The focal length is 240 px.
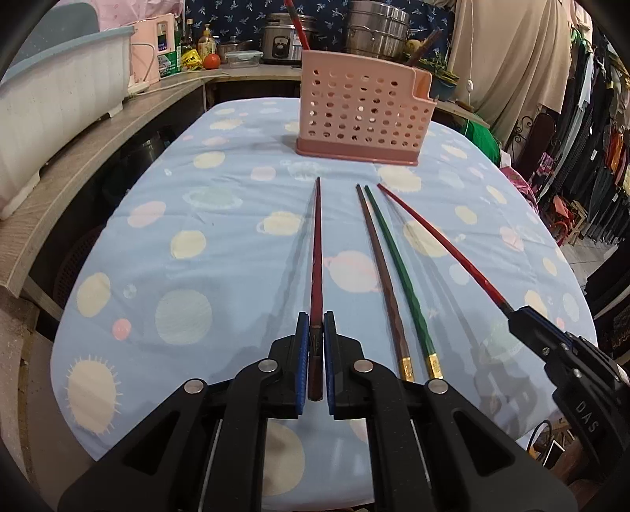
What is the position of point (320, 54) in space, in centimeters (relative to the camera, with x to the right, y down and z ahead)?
(0.6, -22.8, 20.6)

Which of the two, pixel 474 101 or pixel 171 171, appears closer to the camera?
pixel 171 171

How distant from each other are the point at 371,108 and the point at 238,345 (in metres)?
0.294

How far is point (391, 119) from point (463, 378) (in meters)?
0.300

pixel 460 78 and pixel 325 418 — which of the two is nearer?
pixel 325 418

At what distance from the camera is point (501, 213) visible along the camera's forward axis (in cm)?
28.6

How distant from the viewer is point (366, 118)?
0.884ft

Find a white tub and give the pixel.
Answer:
[51,106]

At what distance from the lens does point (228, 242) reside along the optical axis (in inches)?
7.96

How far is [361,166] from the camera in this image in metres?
0.306

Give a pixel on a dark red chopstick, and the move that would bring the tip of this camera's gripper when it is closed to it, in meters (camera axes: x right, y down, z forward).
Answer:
(317, 252), offset (0.002, -0.037, 0.069)

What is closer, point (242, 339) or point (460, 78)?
point (242, 339)

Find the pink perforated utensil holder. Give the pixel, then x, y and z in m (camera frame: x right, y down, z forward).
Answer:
(360,114), at (0.057, -0.178, 0.266)

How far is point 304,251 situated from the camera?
0.205 m

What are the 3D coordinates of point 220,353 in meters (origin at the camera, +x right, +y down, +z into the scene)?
(-0.063, 0.065, 0.143)

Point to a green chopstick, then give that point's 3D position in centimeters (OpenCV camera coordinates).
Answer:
(400, 272), at (7.2, 1.4, 19.8)

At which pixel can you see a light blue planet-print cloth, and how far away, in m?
[221,221], 0.218 m

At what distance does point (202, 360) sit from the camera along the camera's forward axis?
0.452 ft

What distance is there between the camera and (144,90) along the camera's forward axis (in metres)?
0.400

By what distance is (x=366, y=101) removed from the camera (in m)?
0.251

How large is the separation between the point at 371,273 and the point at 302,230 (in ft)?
0.240

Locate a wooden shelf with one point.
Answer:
(79, 166)

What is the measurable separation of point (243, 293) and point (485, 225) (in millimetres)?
297
